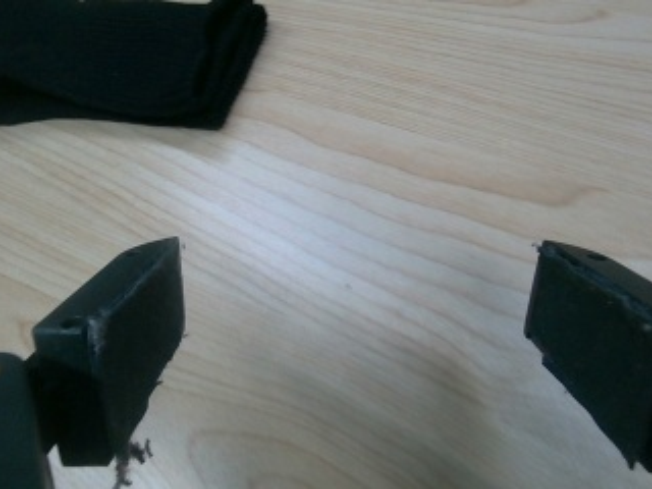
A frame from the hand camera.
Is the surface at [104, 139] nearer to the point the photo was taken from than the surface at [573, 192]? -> no
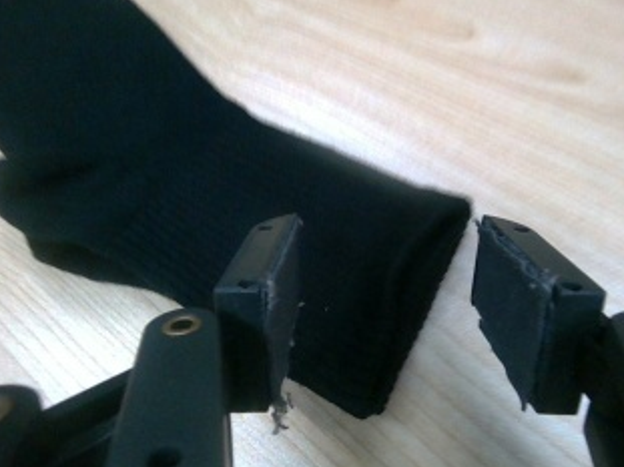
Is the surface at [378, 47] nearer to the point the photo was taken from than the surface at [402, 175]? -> no
